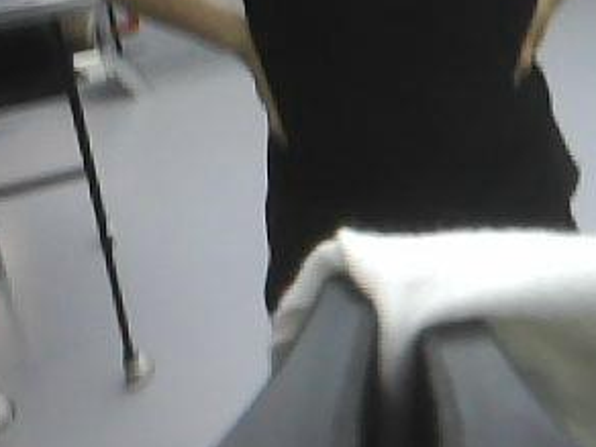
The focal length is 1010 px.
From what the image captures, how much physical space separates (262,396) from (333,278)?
27 mm

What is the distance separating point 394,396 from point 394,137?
99.3 cm

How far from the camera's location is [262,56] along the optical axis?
1.093 meters

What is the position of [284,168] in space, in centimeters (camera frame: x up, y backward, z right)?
(6.4, -118.0, -1.6)

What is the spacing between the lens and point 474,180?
1.129 meters

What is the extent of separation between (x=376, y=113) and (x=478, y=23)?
146 mm

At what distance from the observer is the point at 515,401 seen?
0.089 m

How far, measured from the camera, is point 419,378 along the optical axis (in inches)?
3.89

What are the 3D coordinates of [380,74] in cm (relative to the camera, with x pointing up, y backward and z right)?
(15.5, -104.5, 8.6)

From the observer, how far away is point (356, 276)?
0.373ft

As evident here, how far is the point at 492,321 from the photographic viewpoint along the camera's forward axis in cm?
11.2

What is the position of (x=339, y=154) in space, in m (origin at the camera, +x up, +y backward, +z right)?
(0.076, -1.113, 0.046)

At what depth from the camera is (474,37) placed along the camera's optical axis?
1.028 meters

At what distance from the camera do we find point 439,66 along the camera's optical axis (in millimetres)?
1041

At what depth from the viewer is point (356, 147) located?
1.103 m
